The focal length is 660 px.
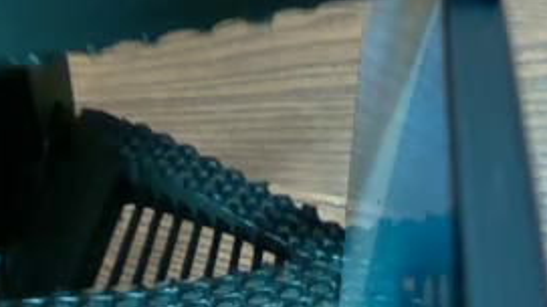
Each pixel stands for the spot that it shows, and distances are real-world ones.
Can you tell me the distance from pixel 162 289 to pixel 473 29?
8.3 cm

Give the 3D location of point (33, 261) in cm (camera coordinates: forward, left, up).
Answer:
(13.2, 4.8, -2.2)

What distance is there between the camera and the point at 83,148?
0.152 m

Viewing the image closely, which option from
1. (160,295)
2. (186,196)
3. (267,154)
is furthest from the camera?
(267,154)

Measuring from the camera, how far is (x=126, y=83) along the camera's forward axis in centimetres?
40.2

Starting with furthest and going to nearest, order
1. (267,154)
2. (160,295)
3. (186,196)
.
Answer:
(267,154) → (186,196) → (160,295)

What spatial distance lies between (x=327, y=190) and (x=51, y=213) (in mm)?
213

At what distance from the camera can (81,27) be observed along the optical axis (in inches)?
2.60

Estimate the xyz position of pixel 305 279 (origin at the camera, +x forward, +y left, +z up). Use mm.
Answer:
(136, -7, -26)

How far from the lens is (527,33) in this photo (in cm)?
35.4

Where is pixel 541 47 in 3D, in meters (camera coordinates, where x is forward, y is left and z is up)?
(0.348, -0.144, 0.057)

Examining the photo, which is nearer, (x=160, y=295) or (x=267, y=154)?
(x=160, y=295)

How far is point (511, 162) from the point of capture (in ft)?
0.184

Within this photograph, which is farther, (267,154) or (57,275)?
(267,154)

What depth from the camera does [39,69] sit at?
0.135 meters

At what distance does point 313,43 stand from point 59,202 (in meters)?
0.262

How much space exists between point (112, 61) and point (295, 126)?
0.133 metres

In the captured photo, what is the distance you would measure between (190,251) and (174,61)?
0.273 metres

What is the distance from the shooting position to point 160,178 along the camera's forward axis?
0.151 meters

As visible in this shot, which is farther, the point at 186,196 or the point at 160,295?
the point at 186,196

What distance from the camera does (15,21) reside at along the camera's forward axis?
0.064 meters

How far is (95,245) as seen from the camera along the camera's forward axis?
0.139 m

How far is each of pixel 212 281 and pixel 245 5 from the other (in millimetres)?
75
